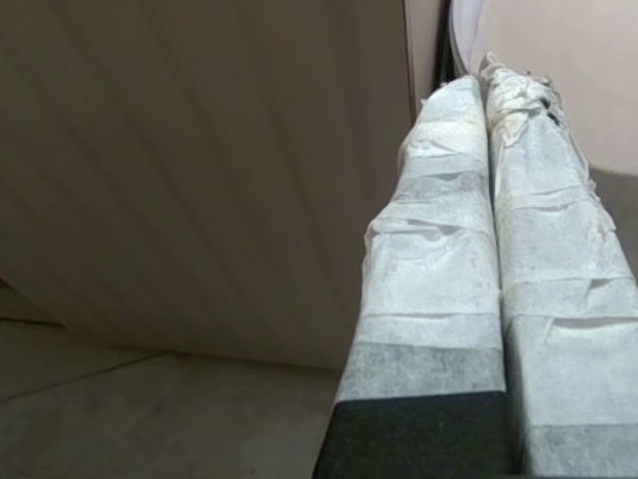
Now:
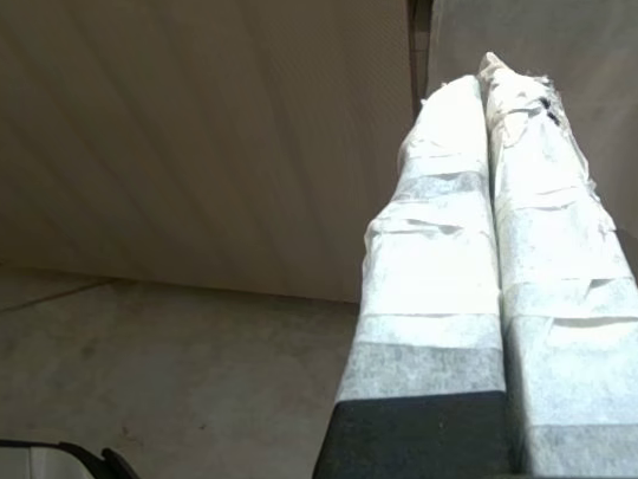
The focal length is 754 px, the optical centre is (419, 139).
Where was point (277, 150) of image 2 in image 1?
[323, 287]
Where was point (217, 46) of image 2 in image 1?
[290, 238]
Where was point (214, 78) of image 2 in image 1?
[284, 252]
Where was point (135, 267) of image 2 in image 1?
[198, 345]
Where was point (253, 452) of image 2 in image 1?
out of view
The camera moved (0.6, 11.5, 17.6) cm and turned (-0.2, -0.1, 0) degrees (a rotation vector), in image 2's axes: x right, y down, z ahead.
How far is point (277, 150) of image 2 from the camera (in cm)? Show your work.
Same point in image 1: (323, 287)
Lens distortion: small
Without the rotation = (323, 287) rotated by (0.2, 0.1, 0) degrees = (324, 284)
Disparity in y = 284 - 150 = 134 px
Pixels from centre = 284 - 139 = 145 px
Depth = (focal length · move down - pixels from centre · move ahead) / disparity = (754 · 11.5 - 145 · 17.6) / 134 = (8671 - 2552) / 134 = 6119 / 134 = 45.7 cm
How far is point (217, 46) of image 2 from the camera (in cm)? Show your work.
Same point in image 1: (290, 238)
Lens distortion: small
Without the rotation = (290, 238) rotated by (0.2, 0.1, 0) degrees = (291, 235)
Disparity in y = 235 - 46 = 189 px
Pixels from centre = 235 - 139 = 96 px
Depth = (focal length · move down - pixels from centre · move ahead) / disparity = (754 · 11.5 - 96 · 17.6) / 189 = (8671 - 1689.6) / 189 = 6981.4 / 189 = 36.9 cm
